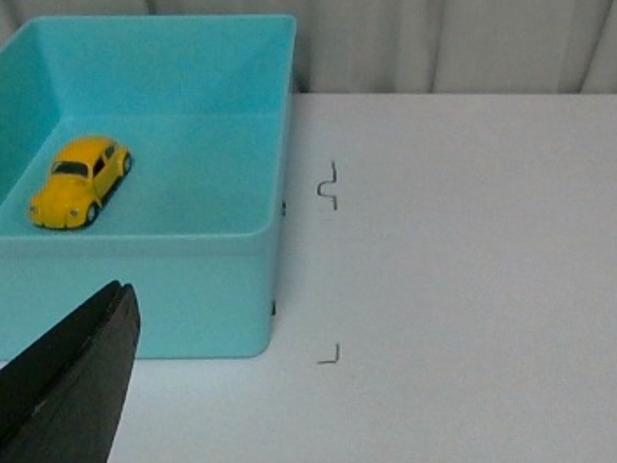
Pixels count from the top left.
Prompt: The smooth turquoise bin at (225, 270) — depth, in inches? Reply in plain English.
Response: Somewhere near 14.2 inches.

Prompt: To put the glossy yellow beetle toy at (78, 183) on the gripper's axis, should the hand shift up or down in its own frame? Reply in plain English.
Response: It's down in the gripper's frame.

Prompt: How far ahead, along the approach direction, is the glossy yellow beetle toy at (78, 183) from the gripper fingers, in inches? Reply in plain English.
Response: Estimated 13.3 inches.

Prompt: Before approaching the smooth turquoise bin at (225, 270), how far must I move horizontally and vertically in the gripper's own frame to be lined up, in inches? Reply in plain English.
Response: It's 2.8 inches to the left and 6.6 inches down.

